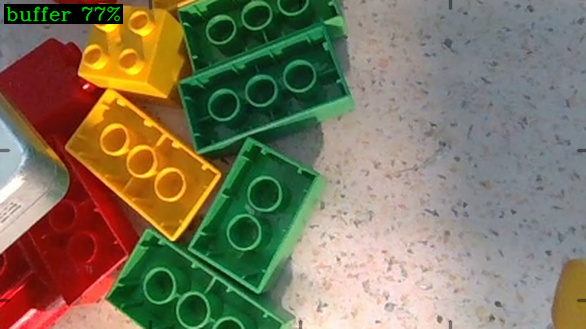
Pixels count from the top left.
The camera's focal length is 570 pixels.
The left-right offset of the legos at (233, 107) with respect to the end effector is 1.4 centimeters left.
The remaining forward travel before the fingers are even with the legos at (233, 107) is 13.2 centimeters.
